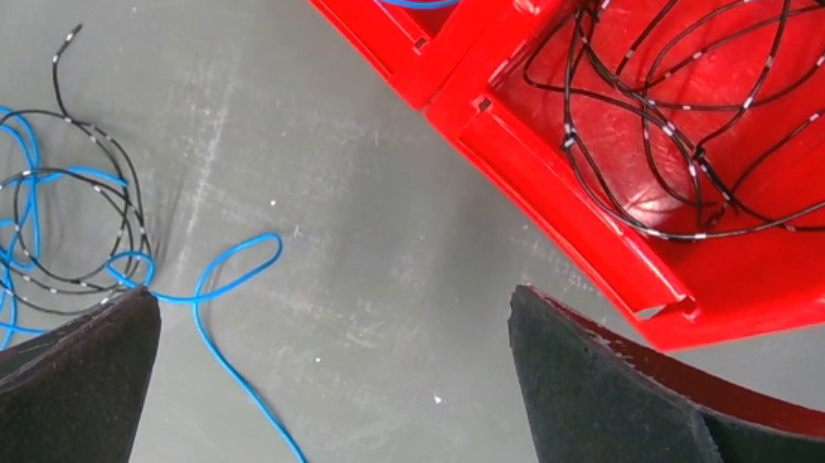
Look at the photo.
> Report fingertip-to-red tray at (701, 291) range. No need to be exact. Answer in a sentence.
It's 5 inches.
